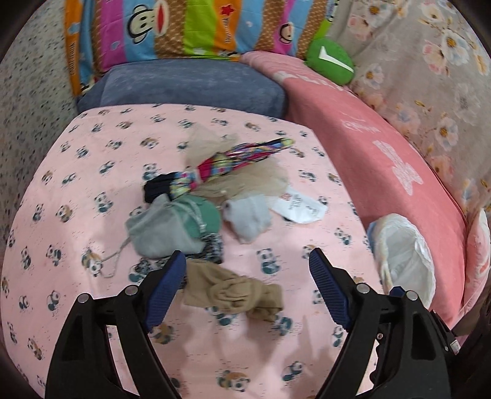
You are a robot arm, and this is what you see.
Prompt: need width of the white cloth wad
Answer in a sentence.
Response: Measured across, the white cloth wad comes to 5 cm.

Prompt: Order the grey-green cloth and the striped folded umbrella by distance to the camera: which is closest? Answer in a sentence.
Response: When the grey-green cloth and the striped folded umbrella are compared by distance to the camera, the closer is the grey-green cloth.

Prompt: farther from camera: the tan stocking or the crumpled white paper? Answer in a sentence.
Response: Given the tan stocking and the crumpled white paper, the farther one from the lens is the crumpled white paper.

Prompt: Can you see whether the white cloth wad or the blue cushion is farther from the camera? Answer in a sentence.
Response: Of the white cloth wad and the blue cushion, the more remote from the camera is the blue cushion.

